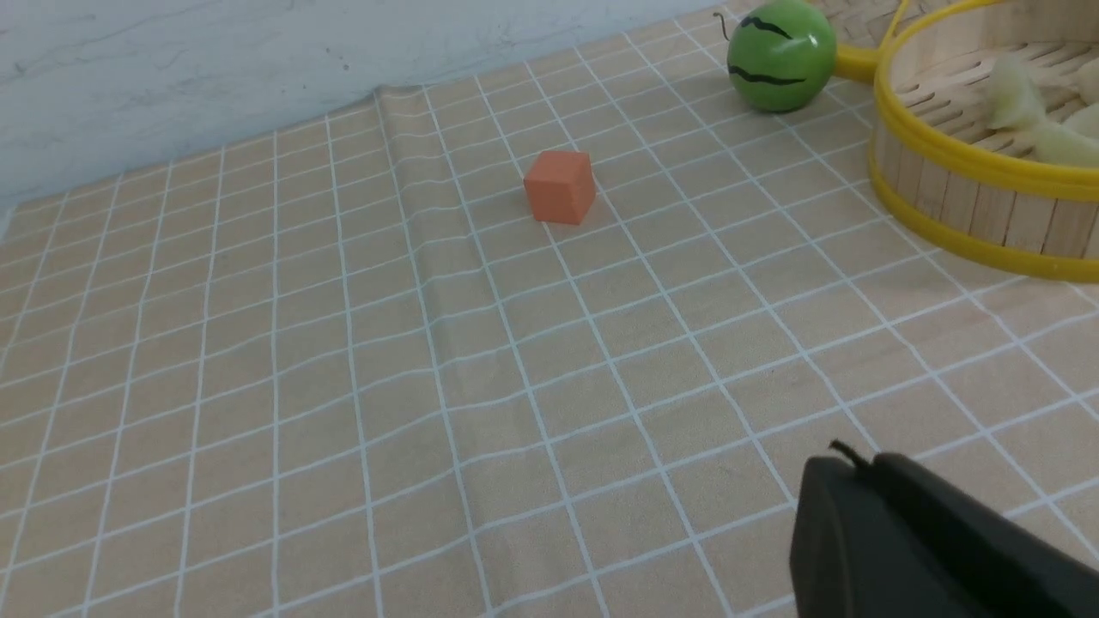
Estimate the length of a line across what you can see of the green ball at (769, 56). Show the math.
Physical size ≈ 7.4 cm
Endpoints: (727, 56), (835, 56)
Apparent size = 835 − 727 = 108 px
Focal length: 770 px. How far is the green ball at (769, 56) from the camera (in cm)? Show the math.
Depth = focal length × physical size ÷ apparent size = 770 × 7.4 ÷ 108 = 52.8 cm
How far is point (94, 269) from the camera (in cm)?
60.8
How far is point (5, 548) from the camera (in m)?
0.42
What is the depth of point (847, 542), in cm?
9.2
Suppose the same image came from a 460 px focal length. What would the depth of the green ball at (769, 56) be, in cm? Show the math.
Depth = focal length × physical size ÷ apparent size = 460 × 7.4 ÷ 108 = 31.5 cm
